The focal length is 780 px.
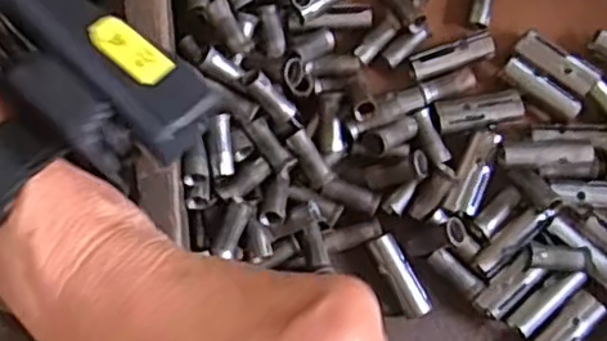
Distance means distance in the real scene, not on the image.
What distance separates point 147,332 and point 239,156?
12.6 cm

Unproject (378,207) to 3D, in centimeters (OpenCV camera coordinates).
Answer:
(3.2, 1.6, 33.7)

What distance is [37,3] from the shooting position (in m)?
0.238

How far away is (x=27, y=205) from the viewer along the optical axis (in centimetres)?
22.4

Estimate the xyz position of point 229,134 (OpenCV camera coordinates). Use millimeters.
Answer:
(-30, -14, 313)

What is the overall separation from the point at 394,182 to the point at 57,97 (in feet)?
0.514

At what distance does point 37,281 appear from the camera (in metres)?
0.220

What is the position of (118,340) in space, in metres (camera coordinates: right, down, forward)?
(-0.051, 0.047, 0.214)

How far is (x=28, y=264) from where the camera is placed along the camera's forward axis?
0.220 m

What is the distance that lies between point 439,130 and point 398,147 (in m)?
0.019

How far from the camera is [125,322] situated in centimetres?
21.4

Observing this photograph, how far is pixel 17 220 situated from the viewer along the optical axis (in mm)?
221

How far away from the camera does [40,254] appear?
220mm

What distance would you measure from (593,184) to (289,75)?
5.47 inches

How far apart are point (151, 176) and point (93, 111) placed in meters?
0.064

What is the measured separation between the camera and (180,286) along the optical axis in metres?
0.220

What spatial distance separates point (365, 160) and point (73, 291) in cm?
15.6

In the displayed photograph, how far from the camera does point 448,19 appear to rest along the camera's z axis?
35.7 centimetres

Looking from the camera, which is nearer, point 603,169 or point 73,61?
point 73,61

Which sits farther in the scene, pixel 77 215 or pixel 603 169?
pixel 603 169

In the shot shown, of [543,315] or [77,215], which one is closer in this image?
[77,215]
